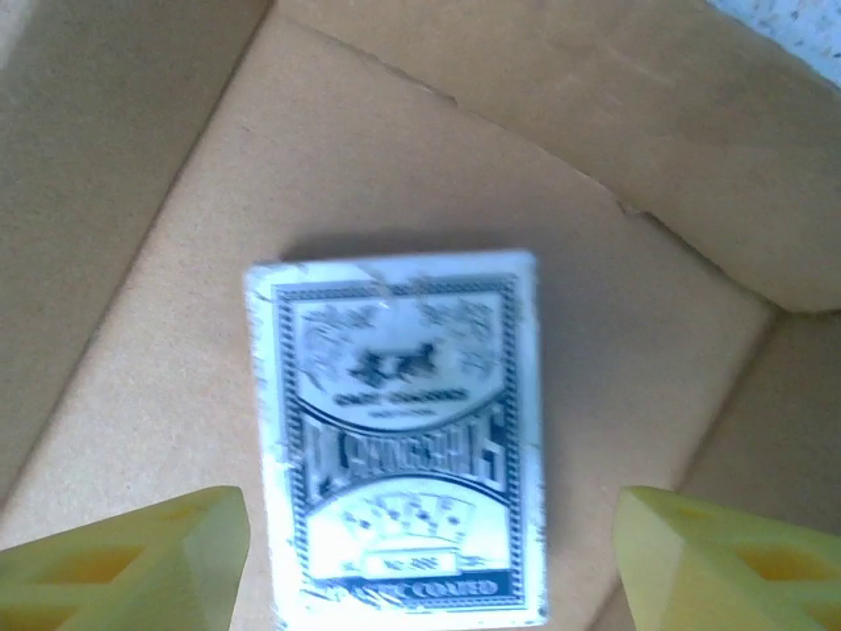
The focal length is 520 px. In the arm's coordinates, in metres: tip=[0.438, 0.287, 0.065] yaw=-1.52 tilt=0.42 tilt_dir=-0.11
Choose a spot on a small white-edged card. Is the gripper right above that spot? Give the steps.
Small white-edged card: at (398, 362)
Going straight down, the gripper lands at: (421, 466)
Offset right in the image ≈ -0.005 m
Offset up in the image ≈ 0.024 m
Image right, in the arm's axes = (cos(yaw), sin(yaw)) = (cos(-1.52), sin(-1.52)) = (0.051, -0.999)
Image up, in the arm's axes = (-sin(yaw), cos(yaw)) = (0.999, 0.051)
Move = offset right × image right + offset up × image up = -0.005 × (0.051, -0.999) + 0.024 × (0.999, 0.051) = (0.024, 0.006) m
New position = tip + move = (0.438, 0.287) + (0.024, 0.006) = (0.462, 0.293) m
Distance to move = √(0.024² + 0.006²) = 0.025 m
Lined up (within 0.02 m)? 0.025 ≥ 0.02, so no
